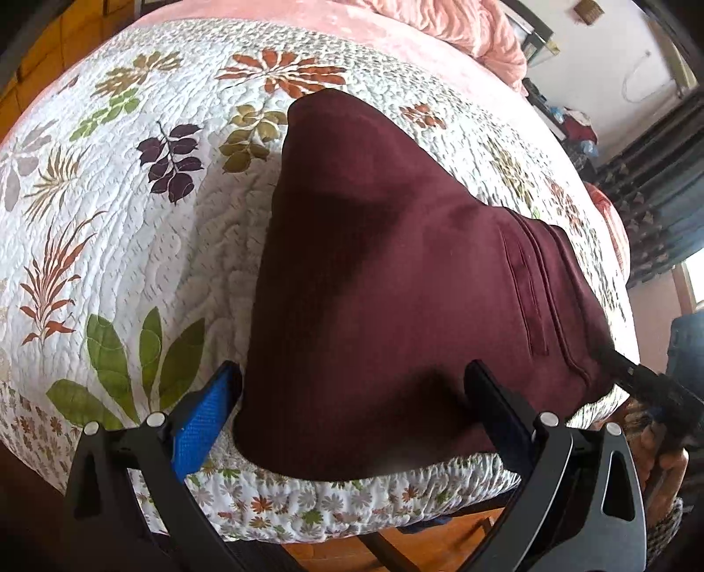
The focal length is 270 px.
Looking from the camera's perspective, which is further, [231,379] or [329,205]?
[329,205]

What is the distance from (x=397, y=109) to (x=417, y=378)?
0.338 metres

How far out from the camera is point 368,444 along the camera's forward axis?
0.329ft

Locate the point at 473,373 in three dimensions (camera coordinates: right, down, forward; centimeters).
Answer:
(5.0, 3.6, 10.3)

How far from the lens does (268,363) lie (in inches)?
4.15

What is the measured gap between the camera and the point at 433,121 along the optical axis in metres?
0.322

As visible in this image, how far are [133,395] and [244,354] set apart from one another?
3.07 inches

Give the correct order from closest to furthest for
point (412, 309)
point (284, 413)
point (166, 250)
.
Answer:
point (284, 413) < point (412, 309) < point (166, 250)

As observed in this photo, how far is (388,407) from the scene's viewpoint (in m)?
0.106

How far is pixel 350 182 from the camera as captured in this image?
133 mm

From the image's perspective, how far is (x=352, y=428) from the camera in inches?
3.94

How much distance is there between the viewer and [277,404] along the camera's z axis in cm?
9.9

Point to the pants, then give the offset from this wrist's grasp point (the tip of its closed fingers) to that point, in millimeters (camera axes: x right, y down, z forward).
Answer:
(396, 273), offset (19, -42, -12)

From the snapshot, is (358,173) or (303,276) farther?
(358,173)

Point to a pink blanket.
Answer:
(440, 22)

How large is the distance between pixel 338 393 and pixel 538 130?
109.7 centimetres

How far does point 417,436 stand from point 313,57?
0.458 m

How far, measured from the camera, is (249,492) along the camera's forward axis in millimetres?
117

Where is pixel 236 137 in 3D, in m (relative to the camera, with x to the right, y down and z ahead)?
(-0.101, -0.131, 0.192)

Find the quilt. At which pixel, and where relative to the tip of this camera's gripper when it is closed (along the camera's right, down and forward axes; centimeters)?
[131, 219], offset (-15.7, -8.4, 0.8)
